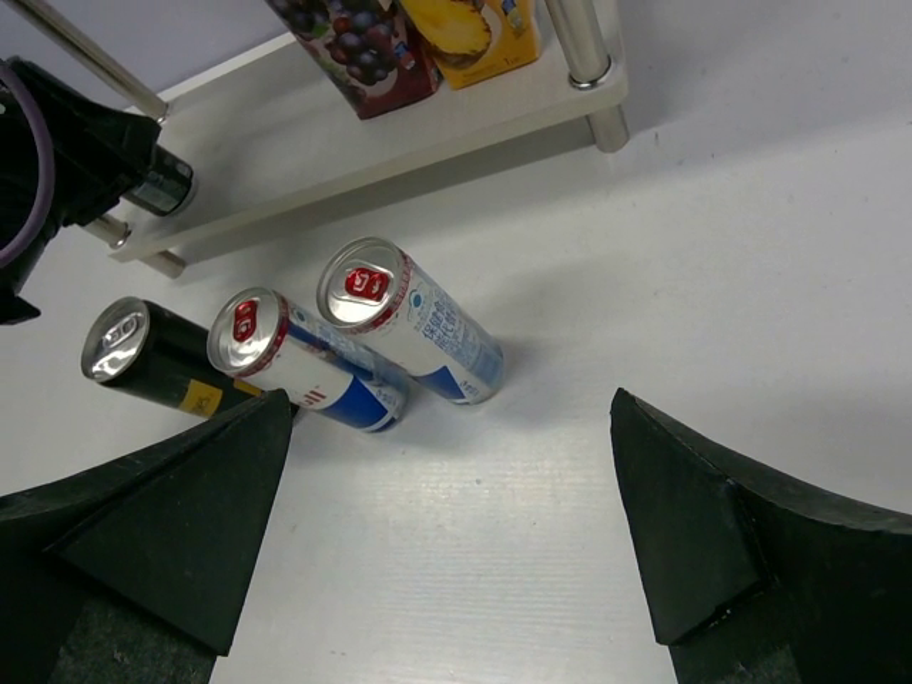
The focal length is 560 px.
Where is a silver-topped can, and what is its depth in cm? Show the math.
Position in the image: (375, 292)
Opposite edges: (387, 359), (442, 289)
Apparent span = √((442 − 387)² + (359 − 289)²) = 89 px
Physical span ≈ 4.7 cm
Depth = focal length × physical span ÷ apparent span = 560 × 4.7 ÷ 89 = 29.6 cm
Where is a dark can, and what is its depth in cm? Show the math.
Position in the image: (144, 352)
Opposite edges: (160, 404), (187, 321)
Apparent span = √((187 − 160)² + (404 − 321)²) = 87 px
Physical span ≈ 5.4 cm
Depth = focal length × physical span ÷ apparent span = 560 × 5.4 ÷ 87 = 34.8 cm
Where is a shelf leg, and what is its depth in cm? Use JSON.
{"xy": [168, 270], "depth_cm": 57.7}
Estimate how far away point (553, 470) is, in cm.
33.5
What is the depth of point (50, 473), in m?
0.55
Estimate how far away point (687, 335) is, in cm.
33.1
